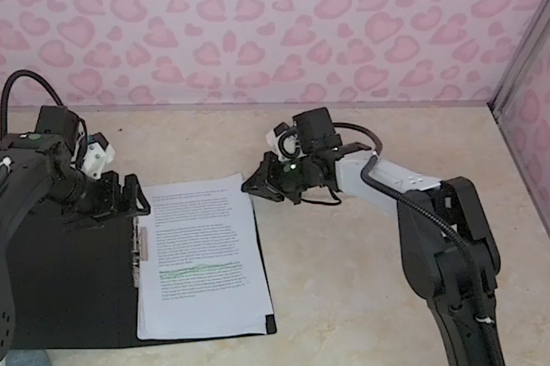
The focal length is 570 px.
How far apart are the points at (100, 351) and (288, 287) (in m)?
0.33
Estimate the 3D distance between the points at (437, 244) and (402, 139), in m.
0.59
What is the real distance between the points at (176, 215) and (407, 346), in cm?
44.8
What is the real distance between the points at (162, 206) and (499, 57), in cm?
76.6
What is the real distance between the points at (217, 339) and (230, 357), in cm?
3.4
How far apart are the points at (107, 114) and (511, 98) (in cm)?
87.5
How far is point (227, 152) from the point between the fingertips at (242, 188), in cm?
11.4
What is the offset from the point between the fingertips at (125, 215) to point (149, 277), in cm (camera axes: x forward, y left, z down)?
2.9, -3.7, 10.9
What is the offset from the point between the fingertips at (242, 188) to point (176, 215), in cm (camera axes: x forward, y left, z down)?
-2.8, 12.6, 4.9
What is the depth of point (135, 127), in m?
1.20
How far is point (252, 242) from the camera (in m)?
1.01
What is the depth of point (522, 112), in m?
1.21
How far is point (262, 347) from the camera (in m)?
0.90
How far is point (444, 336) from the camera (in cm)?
68.3
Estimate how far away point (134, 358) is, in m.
0.88
